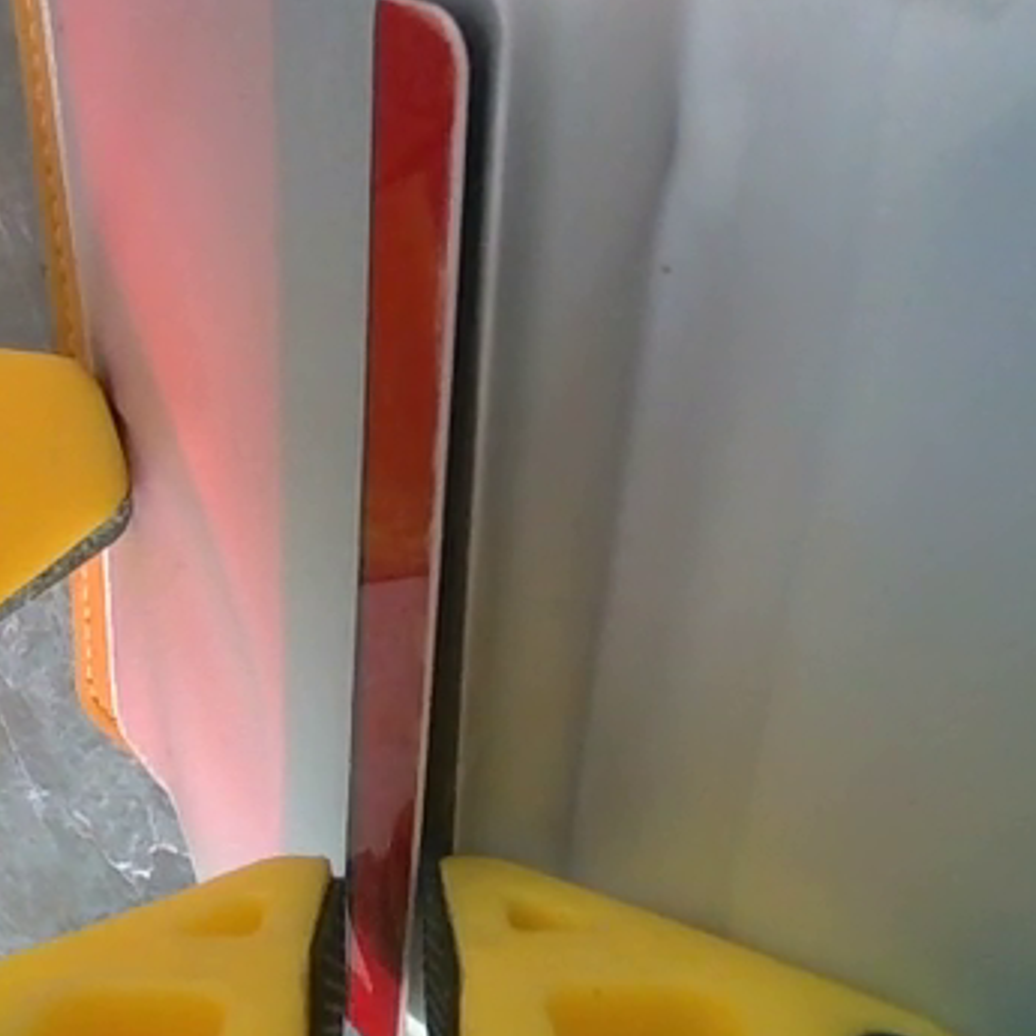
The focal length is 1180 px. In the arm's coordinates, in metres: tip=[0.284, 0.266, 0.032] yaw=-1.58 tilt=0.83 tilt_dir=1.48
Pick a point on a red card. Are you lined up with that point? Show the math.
Red card: pixel (415, 415)
Spot straight below the gripper: (386, 906)
Error right in the image ~ 0.005 m
Error up in the image ~ 0.043 m
Image right, in the arm's axes = (cos(yaw), sin(yaw)) = (cos(-1.58), sin(-1.58)) = (-0.009, -1.000)
Image up, in the arm's axes = (-sin(yaw), cos(yaw)) = (1.000, -0.009)
Move = error right * image right + error up * image up = 0.005 * (-0.009, -1.000) + 0.043 * (1.000, -0.009) = (0.043, -0.005) m
Goal = tip + move = (0.284, 0.266) + (0.043, -0.005) = (0.327, 0.261) m
Length of the move = sqrt(0.043**2 + (-0.005)**2) = 0.043 m
Lined up (within 0.02 m)? 0.043 >= 0.02, so no
